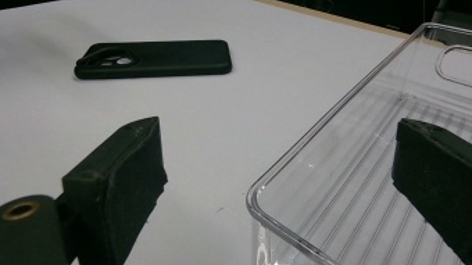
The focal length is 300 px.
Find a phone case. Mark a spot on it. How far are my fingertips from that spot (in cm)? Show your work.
Where the fingertips would meet: pixel (275, 132), depth ≈ 11.2 cm
Phone case: pixel (160, 57), depth ≈ 33.6 cm
Ahead = object depth - fingertip depth = 33.6 - 11.2 = 22.4 cm
Right of the fingertips ≈ -11.1 cm
Down from the fingertips ≈ -7.0 cm
Straight-line distance = √(ahead² + right² + down²) = √(22.4² + (-11.1)² + (-7.0)²) = 26.0 cm
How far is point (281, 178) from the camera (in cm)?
11.7
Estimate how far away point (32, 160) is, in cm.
21.5
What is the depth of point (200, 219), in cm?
18.0
